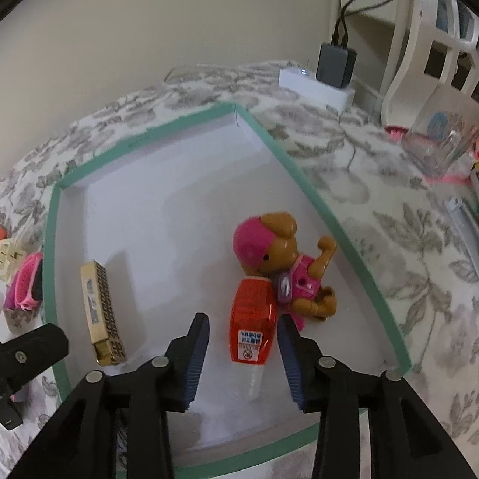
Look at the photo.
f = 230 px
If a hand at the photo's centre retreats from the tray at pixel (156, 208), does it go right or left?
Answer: Right.
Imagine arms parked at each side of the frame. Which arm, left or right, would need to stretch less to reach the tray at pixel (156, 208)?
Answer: Left.
